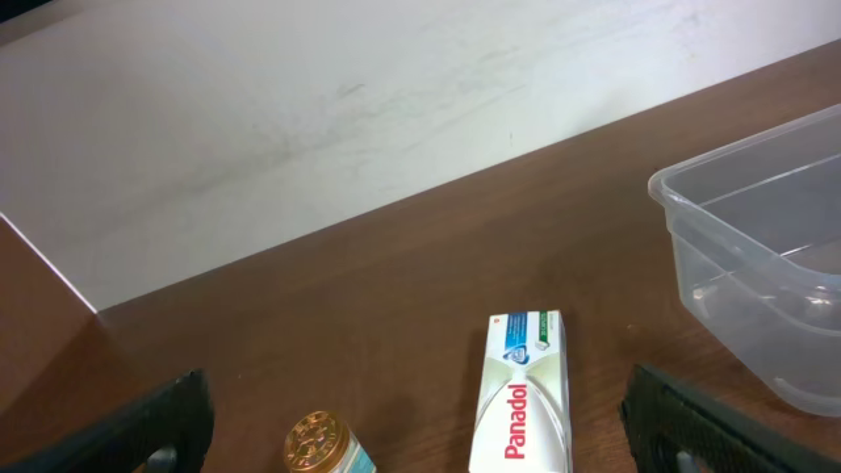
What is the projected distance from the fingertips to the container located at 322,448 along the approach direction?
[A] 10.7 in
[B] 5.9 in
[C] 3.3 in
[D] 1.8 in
[C] 3.3 in
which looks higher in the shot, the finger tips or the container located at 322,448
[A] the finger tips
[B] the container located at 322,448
[A] the finger tips
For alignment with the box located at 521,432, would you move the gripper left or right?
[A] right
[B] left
[A] right
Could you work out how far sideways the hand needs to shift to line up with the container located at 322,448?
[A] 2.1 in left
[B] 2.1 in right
[A] 2.1 in left
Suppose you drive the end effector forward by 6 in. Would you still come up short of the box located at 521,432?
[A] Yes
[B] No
[B] No
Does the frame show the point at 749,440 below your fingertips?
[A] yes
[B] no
[A] yes
